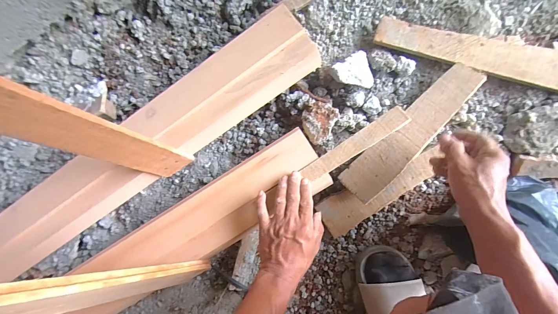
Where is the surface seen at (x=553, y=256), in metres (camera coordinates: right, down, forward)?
(0.325, 0.118, 0.305)

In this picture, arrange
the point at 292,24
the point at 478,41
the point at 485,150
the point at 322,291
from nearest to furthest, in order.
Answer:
the point at 485,150 < the point at 292,24 < the point at 478,41 < the point at 322,291

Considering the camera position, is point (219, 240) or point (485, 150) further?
point (219, 240)

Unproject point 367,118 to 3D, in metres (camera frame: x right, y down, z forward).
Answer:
(0.162, -0.071, 0.471)

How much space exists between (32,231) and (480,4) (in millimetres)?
853

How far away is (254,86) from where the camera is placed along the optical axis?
39.6 centimetres

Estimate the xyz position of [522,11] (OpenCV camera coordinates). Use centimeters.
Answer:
(41.4, -24.7, 43.7)

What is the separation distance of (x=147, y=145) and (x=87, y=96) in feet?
0.938

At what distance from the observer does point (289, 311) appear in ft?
1.746

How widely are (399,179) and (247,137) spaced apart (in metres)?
0.291

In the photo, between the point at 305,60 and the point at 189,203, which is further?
the point at 189,203

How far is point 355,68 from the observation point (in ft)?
1.466

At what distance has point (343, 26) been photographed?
0.477 m

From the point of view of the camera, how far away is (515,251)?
0.895ft

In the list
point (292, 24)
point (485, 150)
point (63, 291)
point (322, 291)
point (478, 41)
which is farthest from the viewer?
point (322, 291)

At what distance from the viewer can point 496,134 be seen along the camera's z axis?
1.454ft

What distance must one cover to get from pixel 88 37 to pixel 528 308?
2.582ft

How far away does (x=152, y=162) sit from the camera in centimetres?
39.2

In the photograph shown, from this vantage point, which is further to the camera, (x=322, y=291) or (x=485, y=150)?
(x=322, y=291)

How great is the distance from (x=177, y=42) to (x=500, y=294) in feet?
1.910

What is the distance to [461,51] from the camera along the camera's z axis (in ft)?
1.417

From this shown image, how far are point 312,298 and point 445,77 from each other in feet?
1.586

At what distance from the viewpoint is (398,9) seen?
1.534 ft
